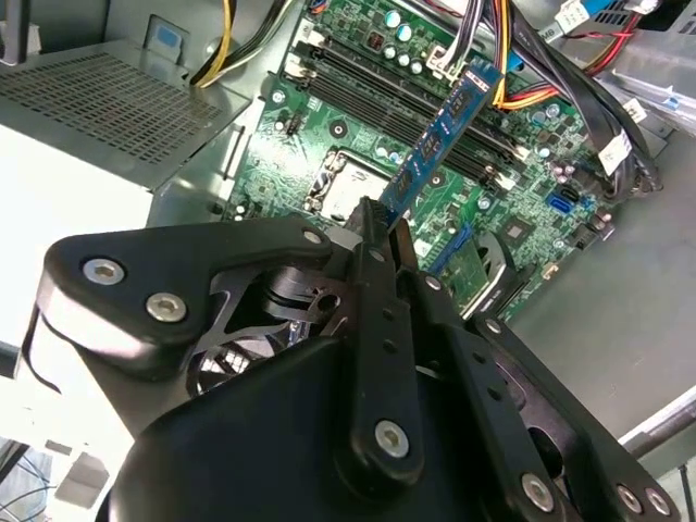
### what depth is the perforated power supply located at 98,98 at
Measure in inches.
Approximately 7.7 inches

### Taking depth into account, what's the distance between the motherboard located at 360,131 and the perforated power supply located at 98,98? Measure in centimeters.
Approximately 15.2 centimeters

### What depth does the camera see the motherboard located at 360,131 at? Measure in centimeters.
Approximately 28.4 centimeters

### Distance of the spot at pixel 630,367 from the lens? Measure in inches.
Approximately 9.5 inches

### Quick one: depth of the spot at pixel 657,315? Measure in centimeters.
Approximately 24.0 centimeters

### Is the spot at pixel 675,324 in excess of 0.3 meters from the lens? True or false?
False

